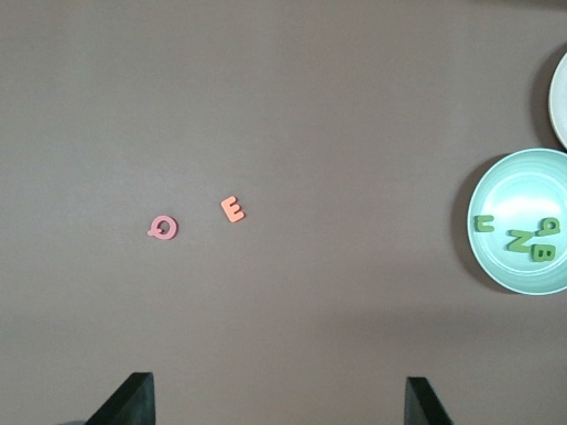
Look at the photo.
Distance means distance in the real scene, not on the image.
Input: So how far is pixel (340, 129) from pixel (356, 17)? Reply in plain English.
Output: I'd say 15.6 centimeters.
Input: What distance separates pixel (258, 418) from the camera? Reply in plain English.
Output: Depth: 57.8 centimeters.
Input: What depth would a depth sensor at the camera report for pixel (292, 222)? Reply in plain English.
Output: Looks like 58.5 centimeters.
